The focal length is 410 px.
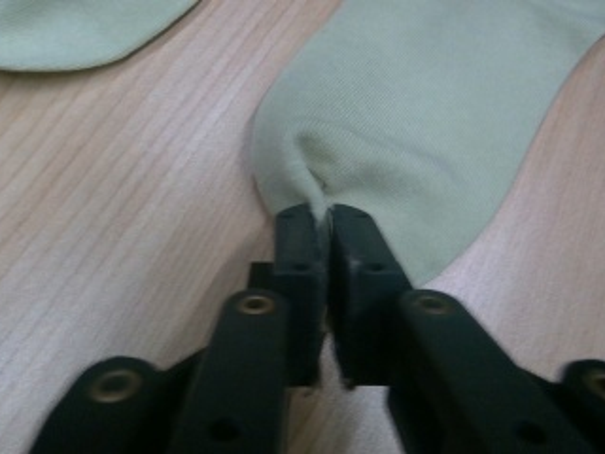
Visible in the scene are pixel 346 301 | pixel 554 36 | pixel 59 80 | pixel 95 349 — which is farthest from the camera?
pixel 554 36

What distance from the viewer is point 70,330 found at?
100 millimetres

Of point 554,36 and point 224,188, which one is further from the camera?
point 554,36

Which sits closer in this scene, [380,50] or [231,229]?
[231,229]

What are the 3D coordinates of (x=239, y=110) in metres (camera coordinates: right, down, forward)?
(-0.020, -0.036, 0.126)

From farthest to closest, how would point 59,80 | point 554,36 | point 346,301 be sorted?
point 554,36 → point 59,80 → point 346,301

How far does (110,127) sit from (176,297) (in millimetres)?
55

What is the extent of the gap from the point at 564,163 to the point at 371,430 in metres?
0.101

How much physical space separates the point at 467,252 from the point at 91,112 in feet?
0.388

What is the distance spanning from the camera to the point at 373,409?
10.3cm

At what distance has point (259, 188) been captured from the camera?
0.363 feet

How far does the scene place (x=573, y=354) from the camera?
114 millimetres

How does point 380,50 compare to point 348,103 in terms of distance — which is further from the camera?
point 380,50

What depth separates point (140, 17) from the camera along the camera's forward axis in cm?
13.3

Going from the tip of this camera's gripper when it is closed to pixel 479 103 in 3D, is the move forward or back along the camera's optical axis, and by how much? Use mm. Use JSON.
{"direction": "forward", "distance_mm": 21}

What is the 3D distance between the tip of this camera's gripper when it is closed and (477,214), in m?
0.049

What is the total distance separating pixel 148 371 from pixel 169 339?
1.73 inches

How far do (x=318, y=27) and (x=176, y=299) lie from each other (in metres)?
0.101

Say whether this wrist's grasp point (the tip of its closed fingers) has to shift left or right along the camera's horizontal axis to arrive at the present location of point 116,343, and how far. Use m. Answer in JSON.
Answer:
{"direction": "left", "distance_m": 0.050}

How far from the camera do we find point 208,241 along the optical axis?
0.112 m

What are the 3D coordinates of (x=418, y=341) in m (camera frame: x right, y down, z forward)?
(0.018, 0.018, 0.064)

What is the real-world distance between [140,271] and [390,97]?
0.298 feet

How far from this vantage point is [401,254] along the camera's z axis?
3.89 inches

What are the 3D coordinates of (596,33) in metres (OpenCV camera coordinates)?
(0.103, -0.068, 0.148)

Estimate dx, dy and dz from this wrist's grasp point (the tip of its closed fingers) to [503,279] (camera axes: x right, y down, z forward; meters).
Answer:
(0.053, 0.007, 0.005)

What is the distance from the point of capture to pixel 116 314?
102 millimetres

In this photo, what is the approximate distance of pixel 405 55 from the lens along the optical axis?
0.137 metres
